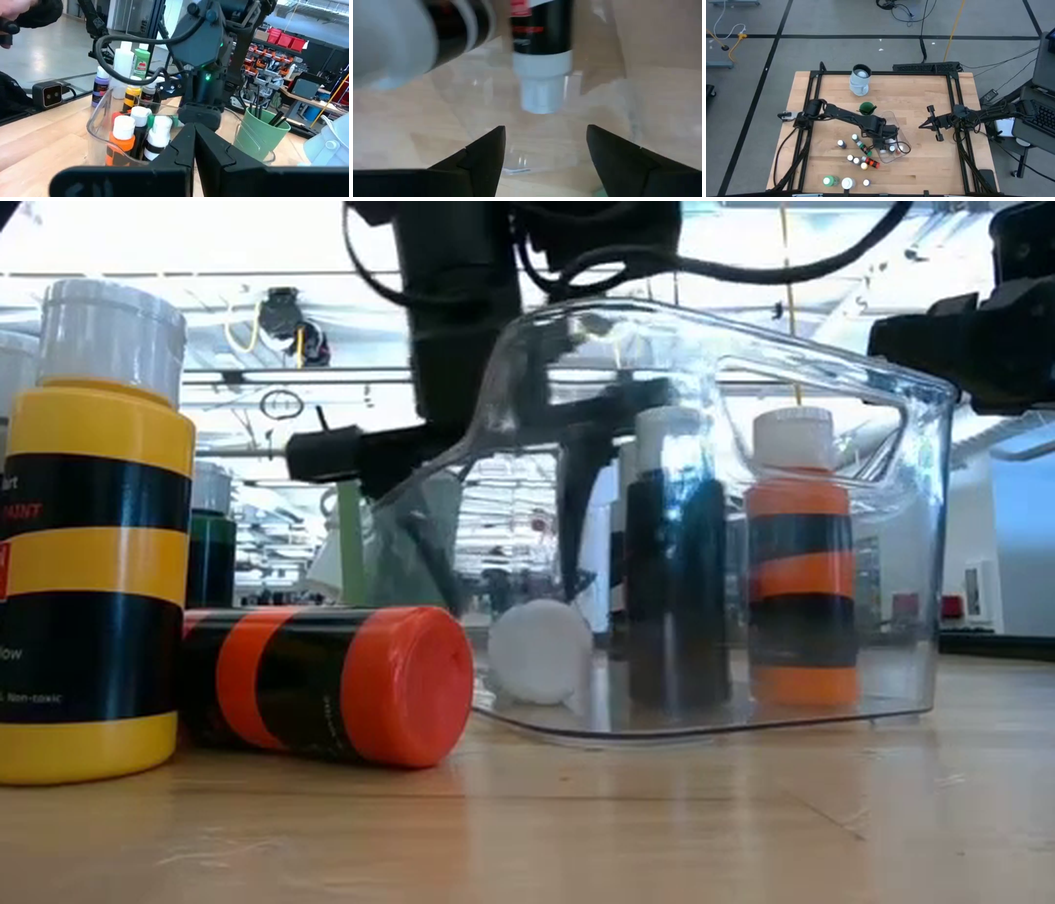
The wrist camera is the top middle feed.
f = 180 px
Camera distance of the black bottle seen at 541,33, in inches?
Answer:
about 3.0 inches
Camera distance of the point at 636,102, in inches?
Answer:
about 4.7 inches
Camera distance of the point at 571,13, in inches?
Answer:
about 3.2 inches
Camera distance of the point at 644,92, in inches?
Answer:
about 4.5 inches
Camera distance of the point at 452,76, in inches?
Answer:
about 5.5 inches
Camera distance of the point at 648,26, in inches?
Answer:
about 3.8 inches
